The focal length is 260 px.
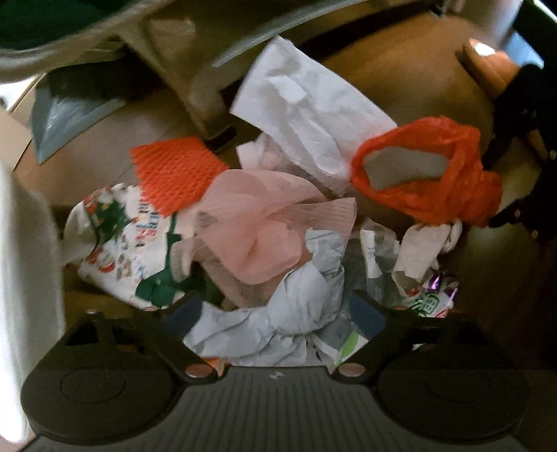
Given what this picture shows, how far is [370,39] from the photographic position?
0.301 metres

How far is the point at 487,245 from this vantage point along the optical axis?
0.228 meters

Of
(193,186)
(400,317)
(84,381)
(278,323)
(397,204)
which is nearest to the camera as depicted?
(84,381)

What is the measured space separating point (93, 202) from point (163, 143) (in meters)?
0.100

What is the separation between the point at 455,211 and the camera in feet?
0.641

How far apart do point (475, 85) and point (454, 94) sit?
0.074m

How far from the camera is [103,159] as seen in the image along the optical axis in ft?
0.962

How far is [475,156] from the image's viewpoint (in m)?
0.173

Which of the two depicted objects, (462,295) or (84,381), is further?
(462,295)

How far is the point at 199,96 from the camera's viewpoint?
0.665 ft

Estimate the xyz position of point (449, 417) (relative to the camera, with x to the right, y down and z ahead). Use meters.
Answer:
(0.036, 0.038, 0.035)

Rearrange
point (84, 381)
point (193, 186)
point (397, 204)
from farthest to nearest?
point (193, 186) > point (397, 204) > point (84, 381)

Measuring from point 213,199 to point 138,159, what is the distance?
113 mm

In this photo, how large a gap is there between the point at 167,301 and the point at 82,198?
210 mm

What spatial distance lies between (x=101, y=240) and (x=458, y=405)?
1.035 feet

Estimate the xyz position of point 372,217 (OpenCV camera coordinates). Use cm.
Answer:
(9.3, -1.4, 24.4)

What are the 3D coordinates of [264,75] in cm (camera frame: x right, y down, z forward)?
(-0.8, -10.1, 14.7)

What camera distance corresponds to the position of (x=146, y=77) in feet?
1.016

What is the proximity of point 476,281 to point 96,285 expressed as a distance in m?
0.406

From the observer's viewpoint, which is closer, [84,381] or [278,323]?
[84,381]

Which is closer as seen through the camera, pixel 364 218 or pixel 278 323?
pixel 278 323

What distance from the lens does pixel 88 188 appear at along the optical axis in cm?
28.4

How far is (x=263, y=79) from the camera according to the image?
147mm
